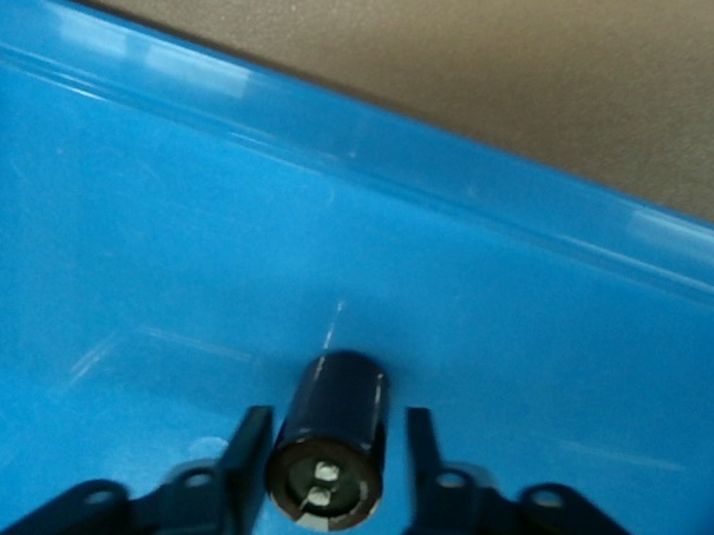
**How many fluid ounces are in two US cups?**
There are 16 US fluid ounces in two US cups.

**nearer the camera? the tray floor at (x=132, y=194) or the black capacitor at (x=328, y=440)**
the black capacitor

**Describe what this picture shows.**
A robot gripper's black fingers are on either side of a dark cylindrical part in a scuffed blue tray, with a plain brownish surface beyond the tray's edge.

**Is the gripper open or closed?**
The gripper is open, with its two fingers apart.

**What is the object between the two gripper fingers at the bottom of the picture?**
It is a dark cylindrical capacitor with two metal terminals on its end.

